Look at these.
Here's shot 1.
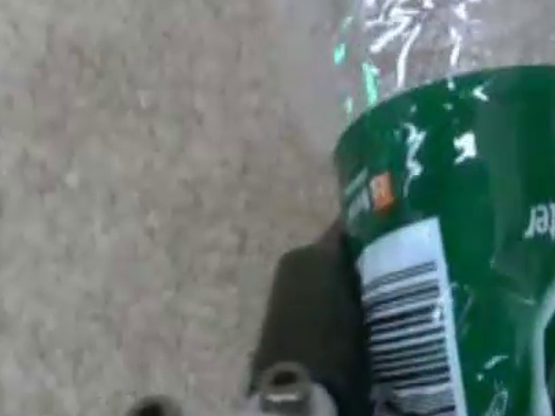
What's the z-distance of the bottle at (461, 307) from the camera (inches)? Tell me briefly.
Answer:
Estimated at 3.8 in.
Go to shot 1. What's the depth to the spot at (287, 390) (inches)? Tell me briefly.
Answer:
3.4 in or so.
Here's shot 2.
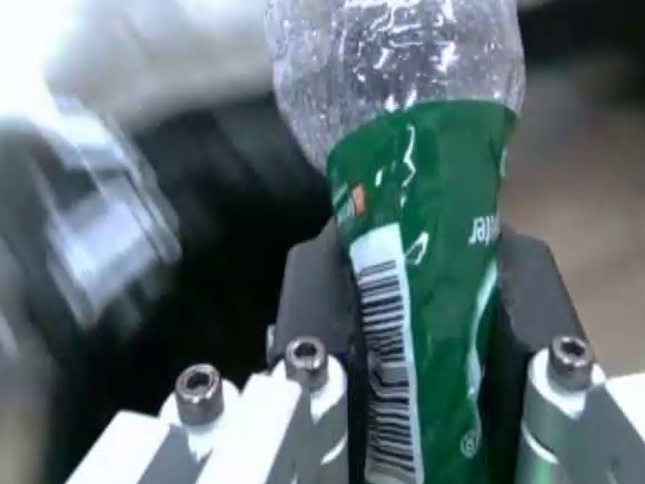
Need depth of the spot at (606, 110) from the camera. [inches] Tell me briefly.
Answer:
Looks like 45.1 in.
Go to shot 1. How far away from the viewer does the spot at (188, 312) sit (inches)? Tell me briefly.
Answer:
Estimated at 5.7 in.
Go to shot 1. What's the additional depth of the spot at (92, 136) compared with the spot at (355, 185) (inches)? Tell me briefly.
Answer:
It's 1.6 in deeper.
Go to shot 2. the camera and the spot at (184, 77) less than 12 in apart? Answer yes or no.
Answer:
no
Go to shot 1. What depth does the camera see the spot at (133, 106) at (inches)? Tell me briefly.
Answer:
5.8 in, roughly.
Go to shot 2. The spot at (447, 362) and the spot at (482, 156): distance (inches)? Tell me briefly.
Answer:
It's about 1.1 in.
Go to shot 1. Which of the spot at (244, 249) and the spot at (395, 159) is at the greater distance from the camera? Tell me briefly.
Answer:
It's the spot at (244, 249).
